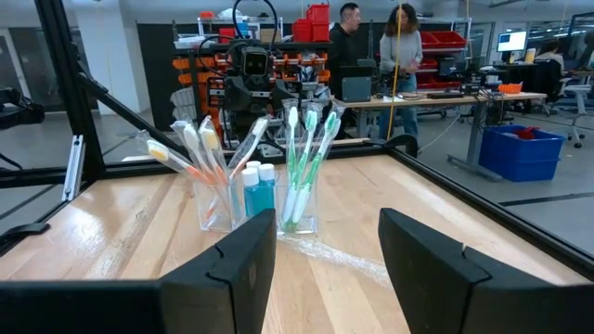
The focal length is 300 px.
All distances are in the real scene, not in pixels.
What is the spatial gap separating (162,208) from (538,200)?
269.7cm

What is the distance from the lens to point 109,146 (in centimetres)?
329.9

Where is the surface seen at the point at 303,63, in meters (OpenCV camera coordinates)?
(0.033, -0.755, 2.154)

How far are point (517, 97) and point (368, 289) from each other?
2.758 metres

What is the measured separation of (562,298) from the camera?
0.132 ft

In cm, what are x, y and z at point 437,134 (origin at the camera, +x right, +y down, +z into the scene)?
(179.4, -45.2, 387.3)

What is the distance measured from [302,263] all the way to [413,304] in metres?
0.307

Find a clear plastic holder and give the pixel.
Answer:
(213, 212)

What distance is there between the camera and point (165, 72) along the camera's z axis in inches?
140.11

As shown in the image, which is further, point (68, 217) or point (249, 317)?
point (68, 217)

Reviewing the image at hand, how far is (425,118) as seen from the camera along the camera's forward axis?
4608 mm

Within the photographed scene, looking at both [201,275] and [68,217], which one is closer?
[201,275]

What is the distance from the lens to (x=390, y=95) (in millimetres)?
2376

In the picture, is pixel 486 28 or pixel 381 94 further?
pixel 486 28

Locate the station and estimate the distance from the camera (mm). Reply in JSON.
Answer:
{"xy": [325, 264], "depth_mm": 371}

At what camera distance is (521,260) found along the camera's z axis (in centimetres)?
36.5

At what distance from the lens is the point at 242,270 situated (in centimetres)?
6.5

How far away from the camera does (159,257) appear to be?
398 millimetres

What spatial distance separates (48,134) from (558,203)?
5335 mm
